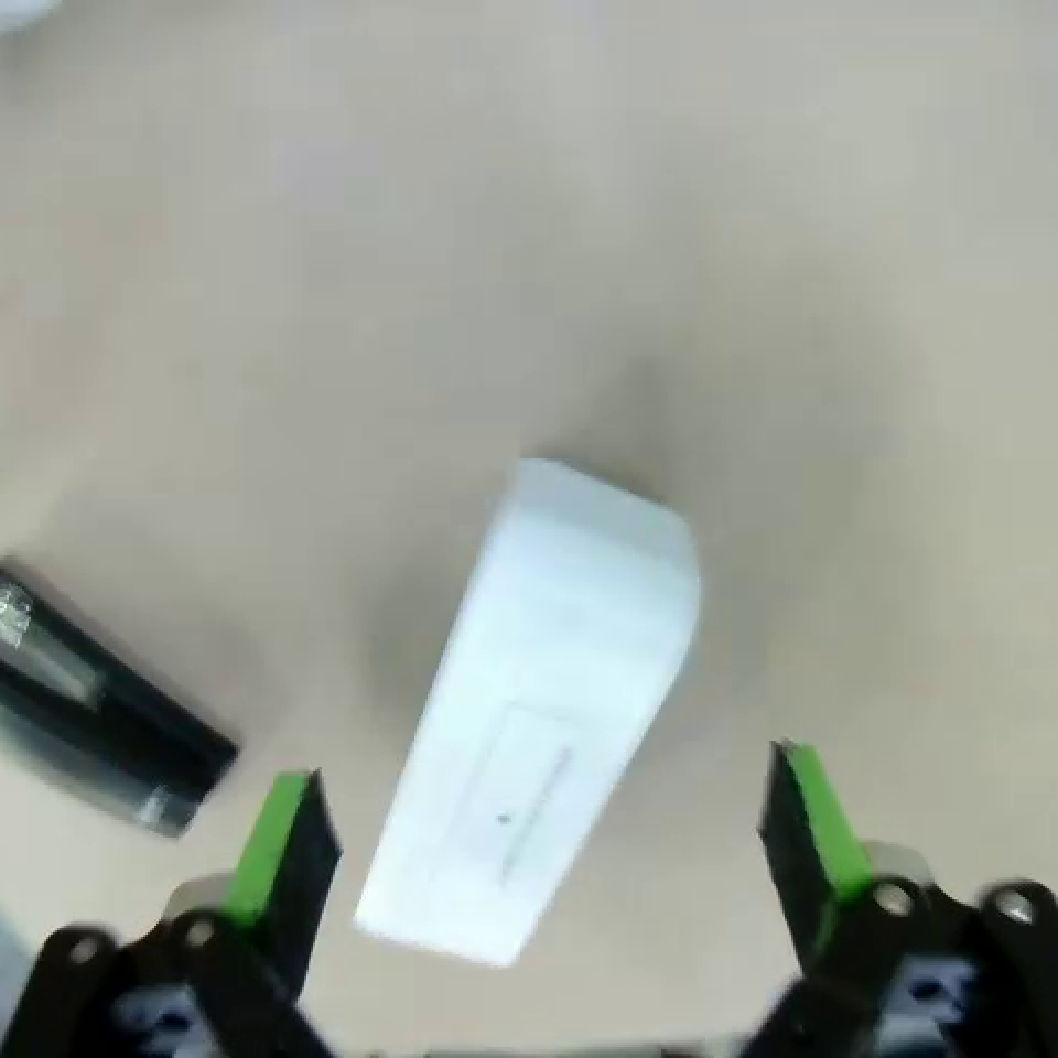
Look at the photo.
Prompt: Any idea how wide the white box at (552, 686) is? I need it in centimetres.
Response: 4.8 centimetres.

